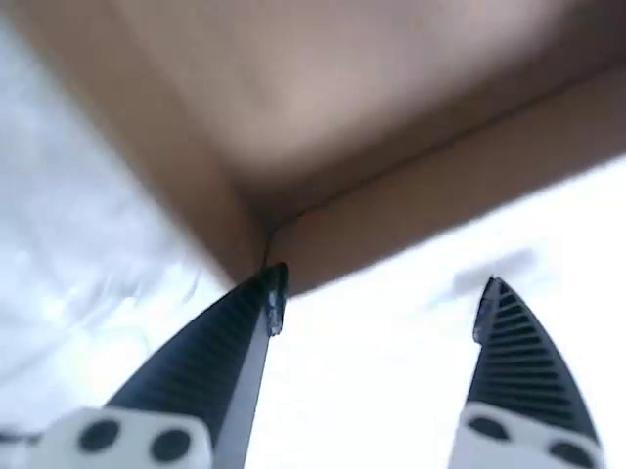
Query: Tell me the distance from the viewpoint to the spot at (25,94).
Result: 6.3 in
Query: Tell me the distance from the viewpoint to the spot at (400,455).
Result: 9.3 in
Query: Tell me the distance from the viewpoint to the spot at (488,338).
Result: 4.0 in
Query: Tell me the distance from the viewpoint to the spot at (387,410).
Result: 8.6 in
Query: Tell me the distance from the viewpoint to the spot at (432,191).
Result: 6.2 in
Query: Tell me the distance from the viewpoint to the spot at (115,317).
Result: 7.9 in
